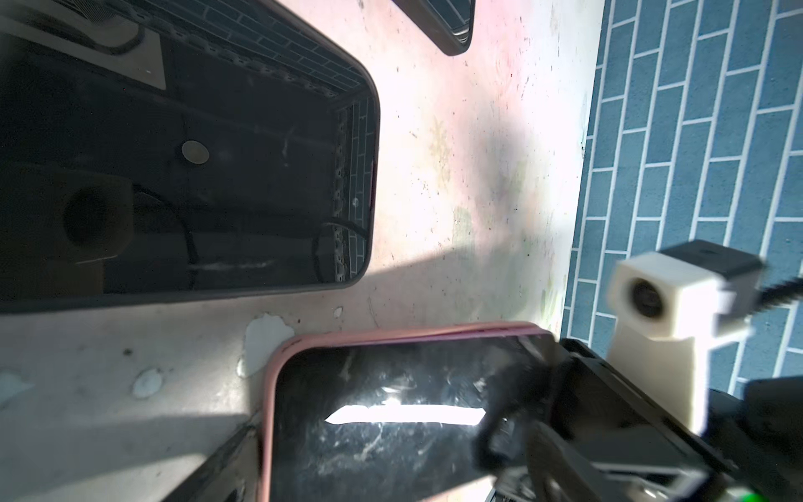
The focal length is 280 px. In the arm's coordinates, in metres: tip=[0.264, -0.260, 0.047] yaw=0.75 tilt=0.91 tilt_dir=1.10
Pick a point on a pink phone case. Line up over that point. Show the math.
Pink phone case: at (324, 340)
Going straight down, the gripper lands at: (351, 414)
Error right in the picture: about -0.004 m
Error up in the picture: about 0.027 m
Picture right, in the arm's axes = (cos(yaw), sin(yaw)) = (cos(0.75), sin(0.75)) = (0.732, 0.682)
Picture up, in the arm's axes = (-sin(yaw), cos(yaw)) = (-0.682, 0.732)
Move = error right * picture right + error up * picture up = -0.004 * (0.732, 0.682) + 0.027 * (-0.682, 0.732) = (-0.021, 0.017) m
Goal = tip + move = (0.264, -0.260) + (-0.021, 0.017) = (0.243, -0.243) m
Length of the move = sqrt((-0.021)^2 + 0.017^2) = 0.027 m
Lined up before moving (within 0.02 m)? 0.027 >= 0.02, so no
